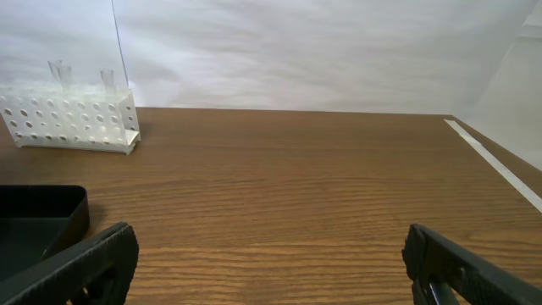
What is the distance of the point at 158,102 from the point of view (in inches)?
23.41

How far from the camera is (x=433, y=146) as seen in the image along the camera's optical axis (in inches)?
21.41

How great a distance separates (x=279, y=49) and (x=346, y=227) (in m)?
0.386

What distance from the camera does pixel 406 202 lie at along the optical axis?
0.394 m

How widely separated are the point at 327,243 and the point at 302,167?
15.3 centimetres

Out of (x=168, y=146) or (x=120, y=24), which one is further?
(x=120, y=24)

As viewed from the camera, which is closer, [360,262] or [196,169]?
[360,262]

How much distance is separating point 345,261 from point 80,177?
36.8 cm

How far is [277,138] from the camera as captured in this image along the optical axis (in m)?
0.524

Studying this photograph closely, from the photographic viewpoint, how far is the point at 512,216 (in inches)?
15.19

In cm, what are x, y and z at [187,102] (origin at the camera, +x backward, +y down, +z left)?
(-60.2, -11.4, 18.3)

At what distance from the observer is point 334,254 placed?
0.308 metres

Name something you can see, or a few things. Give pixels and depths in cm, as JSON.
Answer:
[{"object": "pale wall", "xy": [296, 51], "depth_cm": 57.0}, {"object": "tray", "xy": [41, 211], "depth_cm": 31.0}, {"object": "rack", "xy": [72, 119], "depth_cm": 41.3}]

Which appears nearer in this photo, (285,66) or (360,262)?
(360,262)

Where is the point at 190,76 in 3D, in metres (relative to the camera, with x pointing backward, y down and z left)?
(-0.574, -0.164, 0.169)

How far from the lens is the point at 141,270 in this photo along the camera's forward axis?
0.272m

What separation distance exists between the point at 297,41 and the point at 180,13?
22.9cm

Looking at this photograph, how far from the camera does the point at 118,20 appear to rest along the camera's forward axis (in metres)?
0.504
